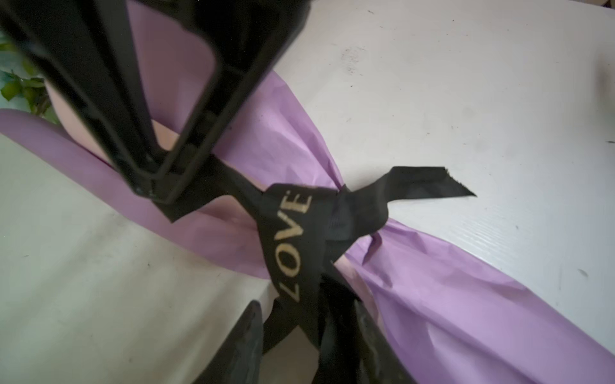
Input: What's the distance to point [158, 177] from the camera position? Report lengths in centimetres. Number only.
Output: 7.1
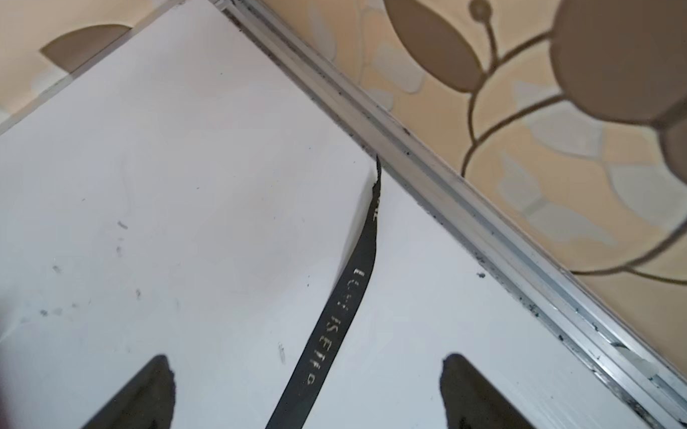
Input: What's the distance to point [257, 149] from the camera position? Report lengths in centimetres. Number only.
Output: 33.4
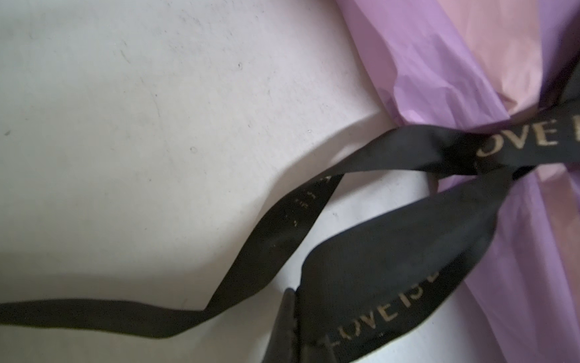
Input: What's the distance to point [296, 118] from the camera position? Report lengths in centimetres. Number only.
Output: 12.5
